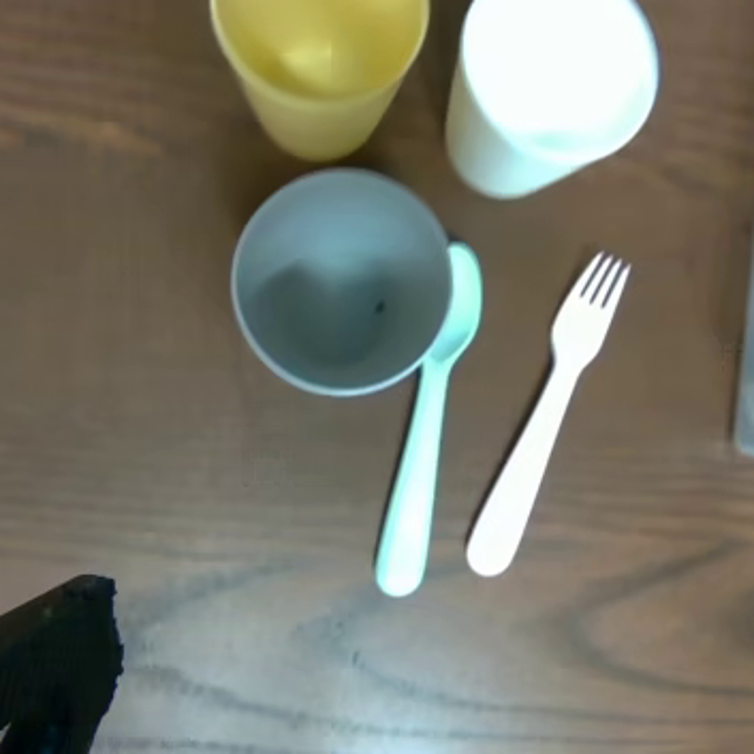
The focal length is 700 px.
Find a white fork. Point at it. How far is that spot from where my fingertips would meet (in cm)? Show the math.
Where the fingertips would meet: at (431, 616), depth ≈ 9.5 cm
White fork: at (597, 291), depth ≈ 34.1 cm
Ahead = object depth - fingertip depth = 34.1 - 9.5 = 24.6 cm
Right of the fingertips ≈ 7.9 cm
Down from the fingertips ≈ -7.3 cm
Straight-line distance = sqrt(ahead^2 + right^2 + down^2) = sqrt(24.6^2 + 7.9^2 + (-7.3)^2) = 26.8 cm
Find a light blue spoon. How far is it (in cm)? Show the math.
Pixel: (402, 550)
Edge pixels: (393, 595), (469, 249)
Apparent span = sqrt((469 - 393)^2 + (595 - 249)^2) = 354 px
Actual span ≈ 16.2 cm
Distance from the camera = focal length * actual span / apparent span = 700 * 16.2 / 354 = 32.0 cm
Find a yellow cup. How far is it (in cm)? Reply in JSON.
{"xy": [321, 41], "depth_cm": 31.9}
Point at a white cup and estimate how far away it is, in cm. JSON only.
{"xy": [558, 63], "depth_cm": 25.9}
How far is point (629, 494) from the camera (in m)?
0.342
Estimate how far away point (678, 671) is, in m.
0.341
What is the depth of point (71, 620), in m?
0.087
